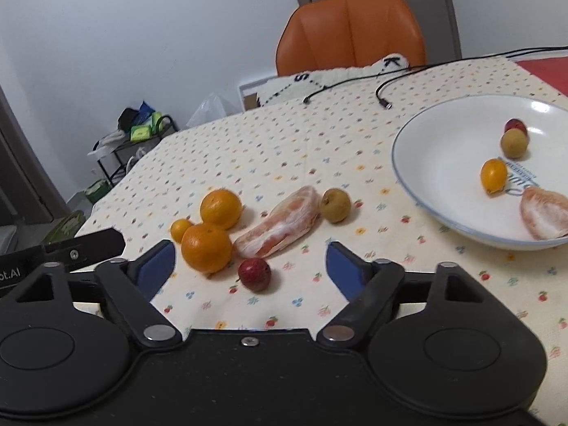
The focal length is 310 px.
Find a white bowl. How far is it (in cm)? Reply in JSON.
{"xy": [441, 164], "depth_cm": 23.2}
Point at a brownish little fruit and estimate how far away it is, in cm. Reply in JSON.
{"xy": [336, 205], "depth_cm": 22.9}
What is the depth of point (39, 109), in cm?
216.1
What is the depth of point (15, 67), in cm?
196.7
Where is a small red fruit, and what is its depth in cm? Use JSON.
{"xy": [254, 273], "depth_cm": 20.0}
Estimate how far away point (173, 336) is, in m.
0.054
